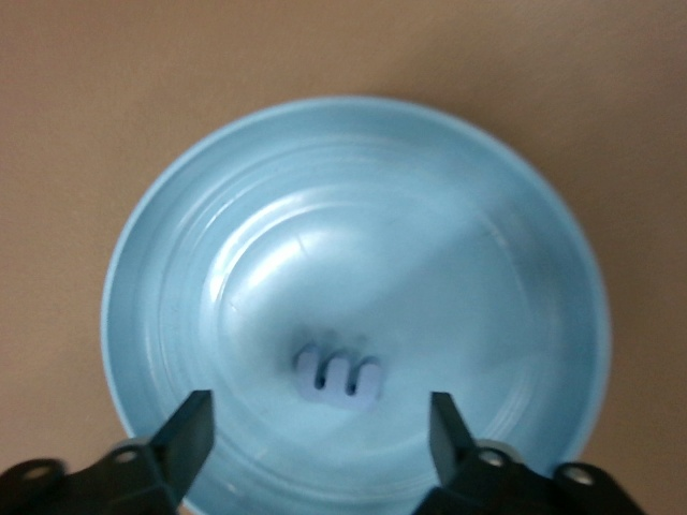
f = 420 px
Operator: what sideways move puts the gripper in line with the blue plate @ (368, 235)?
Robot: right: 2.0 cm
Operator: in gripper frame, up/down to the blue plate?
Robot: up: 7.2 cm
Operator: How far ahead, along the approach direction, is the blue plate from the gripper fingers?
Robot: 1.9 cm
